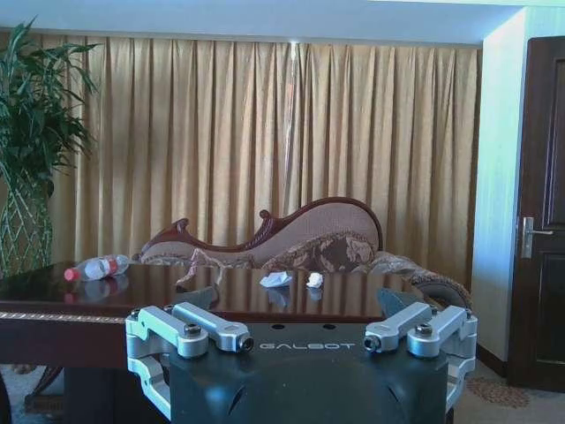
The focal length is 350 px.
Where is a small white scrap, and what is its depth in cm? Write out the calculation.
Position in the image: (275, 278)
Opposite edges: (260, 280), (290, 278)
Span in pixels = sqrt((290 - 260)^2 + (280 - 278)^2) = 30 px
Real span ≈ 9.0 cm
Distance = focal length * real span / span in pixels = 350 * 9.0 / 30 = 105.0 cm
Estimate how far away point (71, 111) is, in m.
2.84
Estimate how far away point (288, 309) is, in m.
0.80
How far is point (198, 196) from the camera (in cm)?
291.7
